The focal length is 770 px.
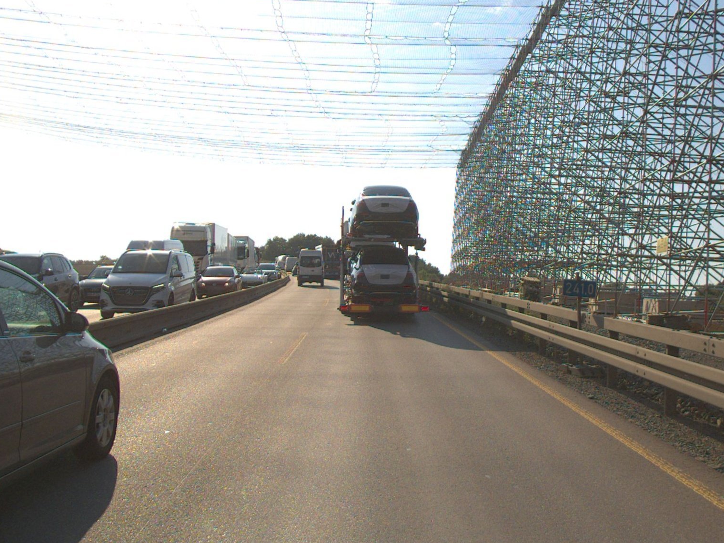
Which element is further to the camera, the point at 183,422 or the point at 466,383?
the point at 466,383

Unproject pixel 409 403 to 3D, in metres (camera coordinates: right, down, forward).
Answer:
(0.53, 1.41, 8.61)

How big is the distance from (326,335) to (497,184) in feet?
147

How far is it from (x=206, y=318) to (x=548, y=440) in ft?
55.0

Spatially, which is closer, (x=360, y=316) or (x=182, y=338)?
(x=182, y=338)

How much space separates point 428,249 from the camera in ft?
74.4

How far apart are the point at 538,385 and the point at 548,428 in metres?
2.75

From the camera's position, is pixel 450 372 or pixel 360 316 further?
pixel 360 316

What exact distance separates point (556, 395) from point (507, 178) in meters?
46.6

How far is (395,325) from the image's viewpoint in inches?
803

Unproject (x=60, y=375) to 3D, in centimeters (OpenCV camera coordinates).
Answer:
(-200, 66, 520)

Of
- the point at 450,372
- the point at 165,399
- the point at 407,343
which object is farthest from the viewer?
the point at 407,343

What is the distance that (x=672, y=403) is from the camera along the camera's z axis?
322 inches

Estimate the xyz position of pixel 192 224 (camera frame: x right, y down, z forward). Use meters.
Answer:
(-10.30, -2.73, 47.10)

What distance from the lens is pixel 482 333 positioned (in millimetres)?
18180

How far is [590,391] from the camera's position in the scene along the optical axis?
969cm

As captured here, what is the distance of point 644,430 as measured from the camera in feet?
24.1

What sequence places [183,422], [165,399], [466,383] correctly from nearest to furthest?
[183,422]
[165,399]
[466,383]

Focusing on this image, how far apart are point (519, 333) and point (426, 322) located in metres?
5.33

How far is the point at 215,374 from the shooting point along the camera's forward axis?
10872mm

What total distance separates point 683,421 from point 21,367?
6.22 m

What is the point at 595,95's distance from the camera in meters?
35.7

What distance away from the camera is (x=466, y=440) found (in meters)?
6.78
